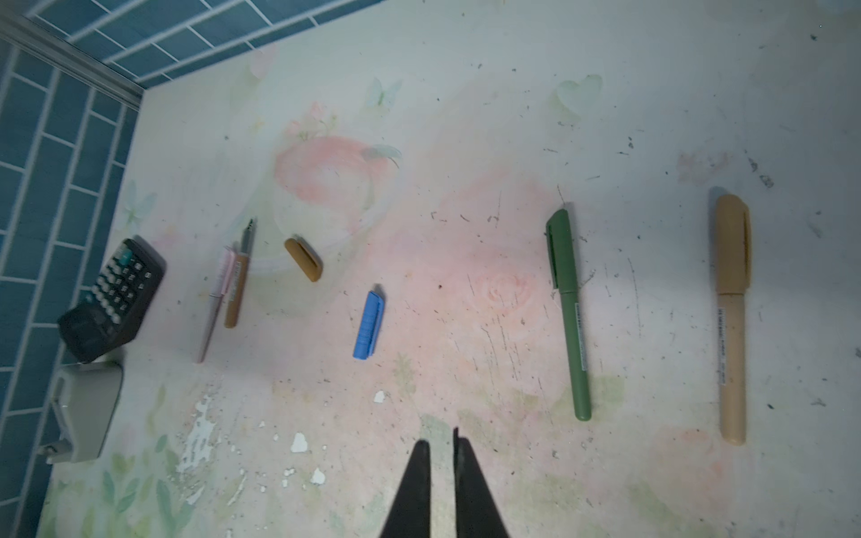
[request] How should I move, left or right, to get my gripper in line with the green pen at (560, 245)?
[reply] Right.
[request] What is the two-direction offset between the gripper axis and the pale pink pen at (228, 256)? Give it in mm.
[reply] Left 250mm, down 52mm.
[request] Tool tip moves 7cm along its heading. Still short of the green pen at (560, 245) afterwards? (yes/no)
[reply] Yes.
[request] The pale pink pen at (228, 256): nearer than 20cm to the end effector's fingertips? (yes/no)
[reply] No.
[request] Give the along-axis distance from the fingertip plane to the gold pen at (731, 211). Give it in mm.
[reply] Approximately 122mm.
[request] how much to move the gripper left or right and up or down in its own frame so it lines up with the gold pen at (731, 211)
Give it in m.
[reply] Right 0.183m, up 0.040m.
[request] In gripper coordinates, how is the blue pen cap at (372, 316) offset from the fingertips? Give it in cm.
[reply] Left 5.7cm, down 6.3cm, forward 17.1cm.
